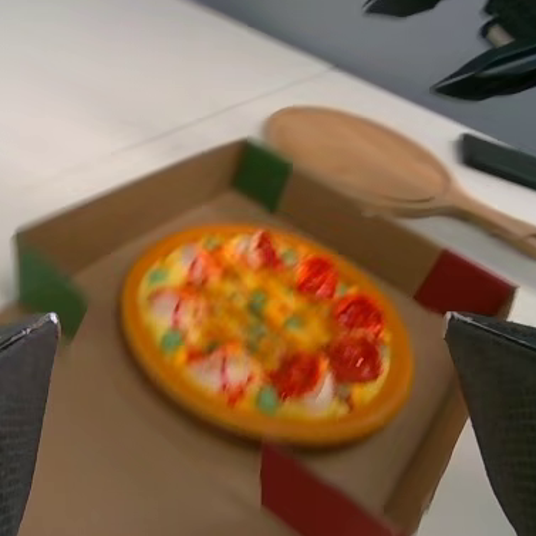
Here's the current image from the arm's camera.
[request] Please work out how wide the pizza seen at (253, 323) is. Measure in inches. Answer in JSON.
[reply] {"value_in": 6.5}
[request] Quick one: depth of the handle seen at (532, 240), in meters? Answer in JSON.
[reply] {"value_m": 0.486}
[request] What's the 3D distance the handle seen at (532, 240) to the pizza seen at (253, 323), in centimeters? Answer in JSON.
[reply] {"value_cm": 31.8}
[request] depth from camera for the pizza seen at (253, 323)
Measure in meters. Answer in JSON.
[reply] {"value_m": 0.311}
